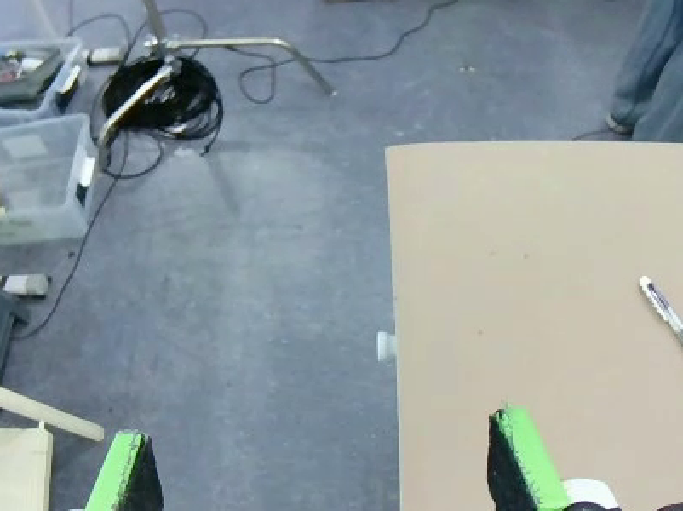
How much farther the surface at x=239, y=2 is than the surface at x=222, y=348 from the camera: 68 cm.
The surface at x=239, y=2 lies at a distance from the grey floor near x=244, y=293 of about 122 cm.
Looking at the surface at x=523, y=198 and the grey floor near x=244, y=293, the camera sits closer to the surface at x=523, y=198.
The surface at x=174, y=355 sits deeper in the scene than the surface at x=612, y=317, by 96 cm.
